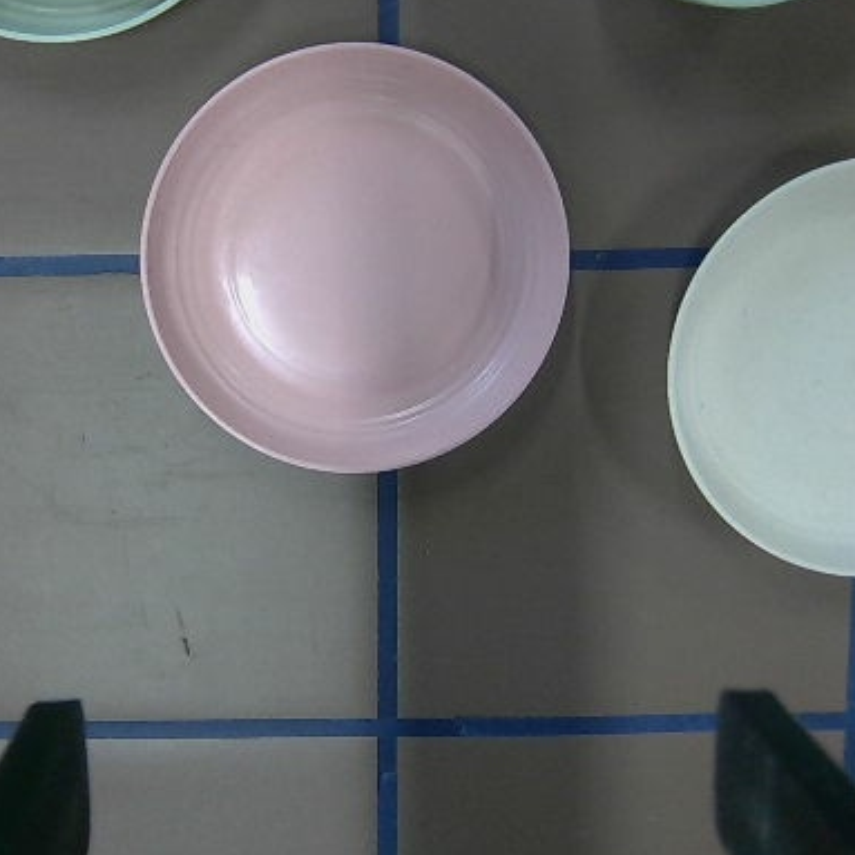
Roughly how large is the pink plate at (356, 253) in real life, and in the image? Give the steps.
True size ≈ 20.8 cm
Opposite edges: (353, 43), (353, 474)
Apparent size = 474 − 43 = 431 px
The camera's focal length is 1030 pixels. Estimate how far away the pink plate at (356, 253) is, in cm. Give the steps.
Distance = focal length × true size ÷ apparent size = 1030 × 20.8 ÷ 431 = 49.7 cm
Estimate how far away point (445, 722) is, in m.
0.536
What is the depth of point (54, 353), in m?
0.516
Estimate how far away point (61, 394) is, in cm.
51.9
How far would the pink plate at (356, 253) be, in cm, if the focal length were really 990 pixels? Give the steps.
Distance = focal length × true size ÷ apparent size = 990 × 20.8 ÷ 431 = 47.8 cm
